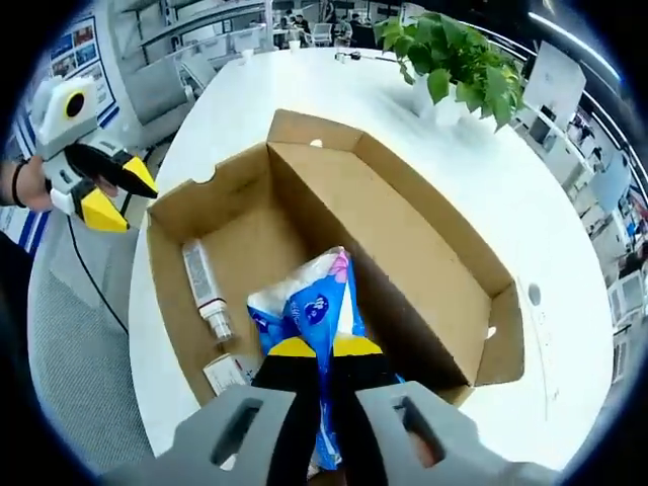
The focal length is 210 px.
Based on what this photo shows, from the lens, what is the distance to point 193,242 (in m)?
0.211

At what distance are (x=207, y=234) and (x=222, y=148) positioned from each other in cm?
20.5

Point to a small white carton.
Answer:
(227, 373)

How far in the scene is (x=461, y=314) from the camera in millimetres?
143

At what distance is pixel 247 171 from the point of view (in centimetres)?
21.6

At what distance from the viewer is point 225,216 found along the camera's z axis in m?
0.244

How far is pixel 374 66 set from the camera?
2.313 feet

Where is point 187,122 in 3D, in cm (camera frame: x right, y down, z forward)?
(-37.9, -32.6, 43.5)

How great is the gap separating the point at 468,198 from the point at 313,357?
13.70 inches

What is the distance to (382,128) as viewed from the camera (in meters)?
0.388

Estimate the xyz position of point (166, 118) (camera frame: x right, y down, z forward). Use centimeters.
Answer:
(-130.8, -99.9, 118.6)

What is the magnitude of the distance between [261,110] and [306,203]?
38.6 centimetres

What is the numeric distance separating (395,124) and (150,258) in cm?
48.5

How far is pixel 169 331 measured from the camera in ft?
0.364

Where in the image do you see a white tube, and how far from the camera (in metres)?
[207,291], 0.184 metres

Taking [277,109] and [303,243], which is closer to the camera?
[277,109]

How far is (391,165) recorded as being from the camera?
0.874ft

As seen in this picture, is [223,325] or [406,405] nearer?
[406,405]

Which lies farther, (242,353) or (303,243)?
(303,243)
